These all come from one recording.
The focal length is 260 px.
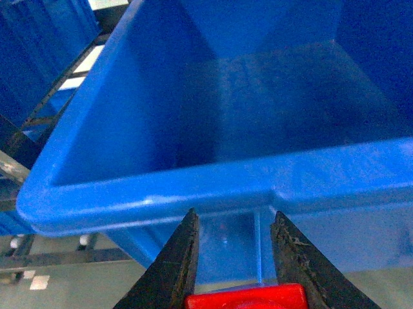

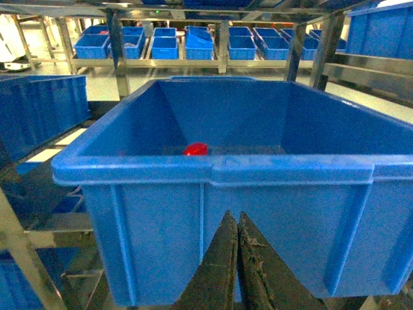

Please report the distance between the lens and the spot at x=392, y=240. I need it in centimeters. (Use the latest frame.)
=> 24.3cm
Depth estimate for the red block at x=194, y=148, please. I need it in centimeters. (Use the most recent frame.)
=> 60.4cm
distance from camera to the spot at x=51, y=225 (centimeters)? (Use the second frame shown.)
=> 39.5cm
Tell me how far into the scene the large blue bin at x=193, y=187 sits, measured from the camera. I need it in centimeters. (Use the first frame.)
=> 11.1cm
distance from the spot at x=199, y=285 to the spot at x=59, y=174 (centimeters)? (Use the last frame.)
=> 16.2cm
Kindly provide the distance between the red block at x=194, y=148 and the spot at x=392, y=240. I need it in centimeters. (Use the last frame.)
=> 42.9cm
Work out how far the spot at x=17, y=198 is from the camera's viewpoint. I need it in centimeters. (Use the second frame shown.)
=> 38.0cm
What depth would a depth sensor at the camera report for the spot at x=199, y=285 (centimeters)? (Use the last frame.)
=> 6.4cm
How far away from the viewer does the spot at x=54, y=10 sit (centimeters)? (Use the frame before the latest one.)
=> 64.9cm
